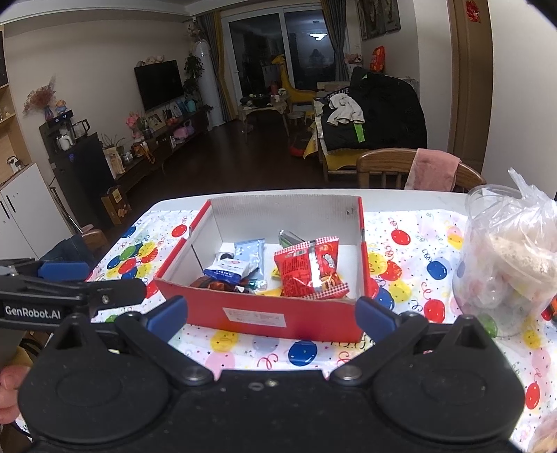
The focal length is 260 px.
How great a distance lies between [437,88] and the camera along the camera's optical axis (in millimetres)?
1491

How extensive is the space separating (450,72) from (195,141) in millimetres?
3673

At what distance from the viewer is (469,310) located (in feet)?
1.007

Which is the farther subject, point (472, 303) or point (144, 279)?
point (144, 279)

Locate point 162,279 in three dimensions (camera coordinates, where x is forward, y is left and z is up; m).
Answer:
(0.325, 0.148, -0.057)

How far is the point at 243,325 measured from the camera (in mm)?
348

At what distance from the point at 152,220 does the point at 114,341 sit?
671 millimetres

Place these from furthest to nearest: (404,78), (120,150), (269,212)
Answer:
(120,150) → (404,78) → (269,212)

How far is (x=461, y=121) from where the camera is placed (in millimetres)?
1601

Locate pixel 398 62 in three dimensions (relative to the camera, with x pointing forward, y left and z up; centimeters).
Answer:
(187.6, -123.0, 170.8)

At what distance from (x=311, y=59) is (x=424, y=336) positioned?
504.9 centimetres

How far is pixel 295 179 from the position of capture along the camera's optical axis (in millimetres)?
2287

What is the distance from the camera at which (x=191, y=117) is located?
12.491 ft

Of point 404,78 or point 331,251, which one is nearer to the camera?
point 331,251

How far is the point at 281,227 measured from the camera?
492 millimetres

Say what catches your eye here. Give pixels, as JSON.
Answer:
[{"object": "clear plastic bag", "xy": [512, 251]}]

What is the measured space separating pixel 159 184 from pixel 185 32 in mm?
3323

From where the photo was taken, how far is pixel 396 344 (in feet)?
0.220
